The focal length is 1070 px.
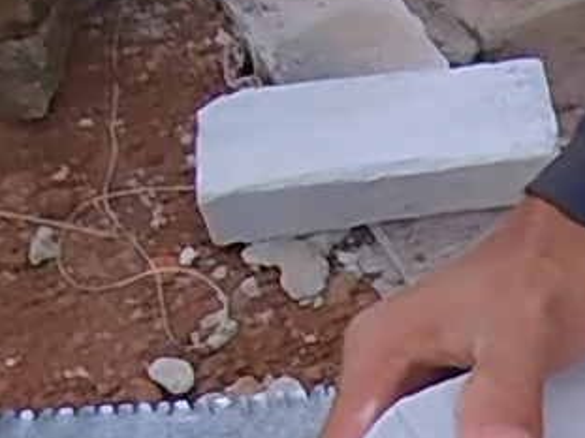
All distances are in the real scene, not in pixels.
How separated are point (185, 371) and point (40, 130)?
0.650 ft

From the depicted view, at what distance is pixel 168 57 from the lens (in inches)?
28.71

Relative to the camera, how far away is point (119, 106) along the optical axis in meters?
0.701

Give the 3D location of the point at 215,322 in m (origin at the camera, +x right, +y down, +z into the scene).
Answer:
(-0.041, 0.056, 0.591)

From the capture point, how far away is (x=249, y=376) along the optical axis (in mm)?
570

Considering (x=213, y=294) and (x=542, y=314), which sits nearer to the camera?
(x=542, y=314)

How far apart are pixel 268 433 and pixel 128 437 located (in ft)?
0.234

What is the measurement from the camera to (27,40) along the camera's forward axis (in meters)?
0.641

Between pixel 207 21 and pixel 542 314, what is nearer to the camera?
pixel 542 314

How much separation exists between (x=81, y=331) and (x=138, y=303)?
0.033 m

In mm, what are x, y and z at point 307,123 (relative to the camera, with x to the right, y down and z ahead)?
(9, -53, 595)

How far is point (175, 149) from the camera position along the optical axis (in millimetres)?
690

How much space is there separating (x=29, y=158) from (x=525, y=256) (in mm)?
429

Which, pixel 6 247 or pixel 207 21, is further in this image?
pixel 207 21

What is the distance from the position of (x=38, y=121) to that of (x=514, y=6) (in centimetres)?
43.3

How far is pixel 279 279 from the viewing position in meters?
0.602

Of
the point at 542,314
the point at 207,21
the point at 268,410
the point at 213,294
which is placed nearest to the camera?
the point at 542,314

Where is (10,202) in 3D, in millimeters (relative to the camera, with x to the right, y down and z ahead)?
(-163, -10, 662)

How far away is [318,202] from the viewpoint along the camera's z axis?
0.590m

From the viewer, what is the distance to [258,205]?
0.591m

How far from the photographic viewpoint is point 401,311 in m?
0.333

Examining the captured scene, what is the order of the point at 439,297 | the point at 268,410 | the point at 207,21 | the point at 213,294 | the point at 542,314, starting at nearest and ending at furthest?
the point at 542,314 → the point at 439,297 → the point at 268,410 → the point at 213,294 → the point at 207,21

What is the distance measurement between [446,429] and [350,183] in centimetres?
31.4
